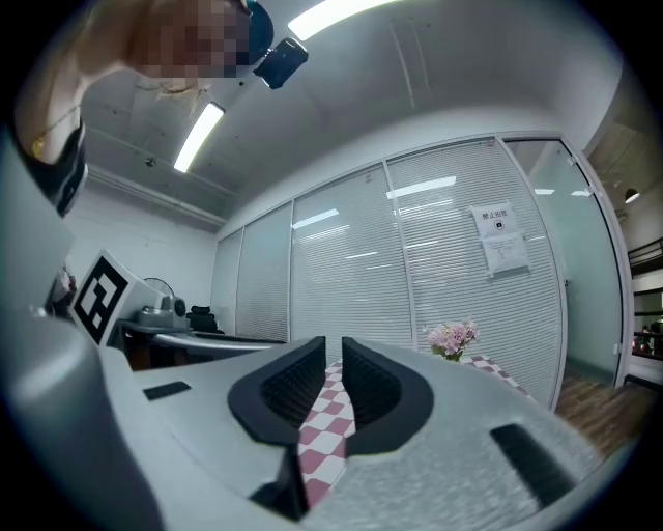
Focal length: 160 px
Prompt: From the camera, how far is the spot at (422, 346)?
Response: Approx. 85.1cm.

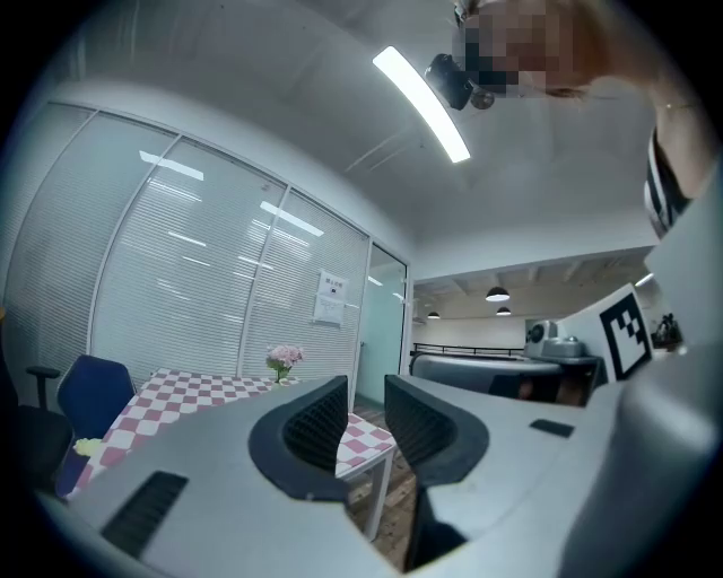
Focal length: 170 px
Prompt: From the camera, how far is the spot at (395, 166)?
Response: Approx. 225.4cm.

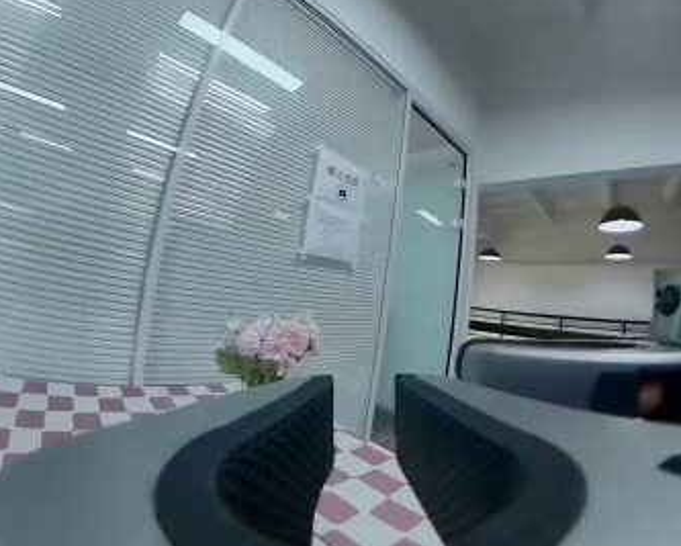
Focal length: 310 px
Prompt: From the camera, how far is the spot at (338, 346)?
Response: Approx. 141.7cm.

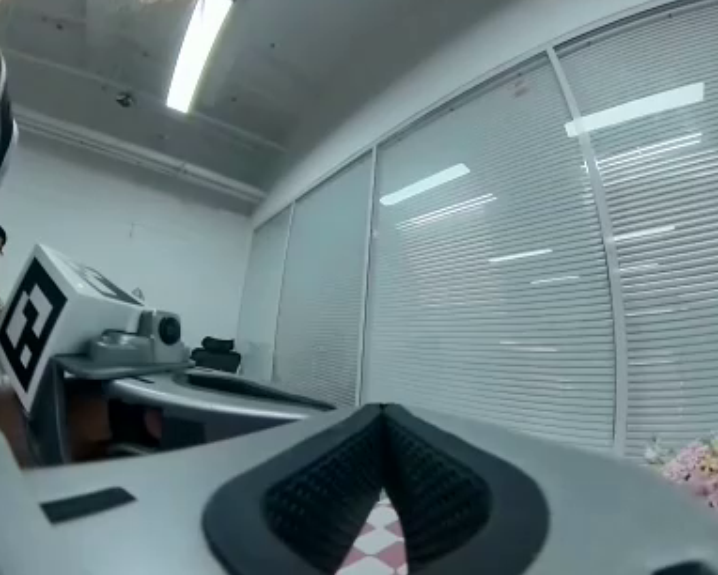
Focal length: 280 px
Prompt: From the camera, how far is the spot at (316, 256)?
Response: Approx. 198.1cm.

